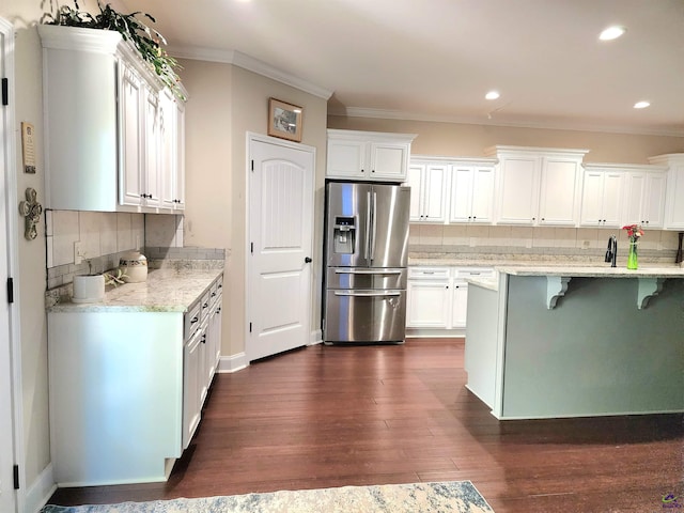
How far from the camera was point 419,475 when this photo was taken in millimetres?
2174

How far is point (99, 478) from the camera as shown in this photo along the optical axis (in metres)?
2.02

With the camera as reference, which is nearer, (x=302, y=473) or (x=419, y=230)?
(x=302, y=473)

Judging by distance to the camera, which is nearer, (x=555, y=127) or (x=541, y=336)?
(x=541, y=336)

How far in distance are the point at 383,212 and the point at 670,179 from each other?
3.96m

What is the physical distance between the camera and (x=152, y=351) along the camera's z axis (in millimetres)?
2010

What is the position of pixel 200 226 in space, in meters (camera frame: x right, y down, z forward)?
(-1.22, -0.26, 3.53)

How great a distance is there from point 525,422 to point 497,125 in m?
3.90

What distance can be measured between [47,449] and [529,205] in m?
5.16

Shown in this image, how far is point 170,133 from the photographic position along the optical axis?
297 cm

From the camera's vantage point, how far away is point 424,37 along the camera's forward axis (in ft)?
9.93

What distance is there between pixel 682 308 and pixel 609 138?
3450 mm

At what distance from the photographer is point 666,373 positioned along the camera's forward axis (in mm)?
2998

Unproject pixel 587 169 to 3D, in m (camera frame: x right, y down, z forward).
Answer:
(3.11, -1.10, 5.17)

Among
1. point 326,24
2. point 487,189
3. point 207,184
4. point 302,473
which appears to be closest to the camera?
point 302,473

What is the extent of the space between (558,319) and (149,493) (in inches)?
107

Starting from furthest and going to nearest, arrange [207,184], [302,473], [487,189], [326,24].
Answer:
[487,189]
[207,184]
[326,24]
[302,473]

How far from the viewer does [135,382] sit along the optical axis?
2014mm

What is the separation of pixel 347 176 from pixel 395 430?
2749mm

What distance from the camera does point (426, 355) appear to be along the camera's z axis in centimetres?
423

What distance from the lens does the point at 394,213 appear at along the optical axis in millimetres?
4430

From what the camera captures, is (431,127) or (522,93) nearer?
(522,93)

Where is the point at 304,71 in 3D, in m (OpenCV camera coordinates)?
(-0.35, -1.72, 3.80)
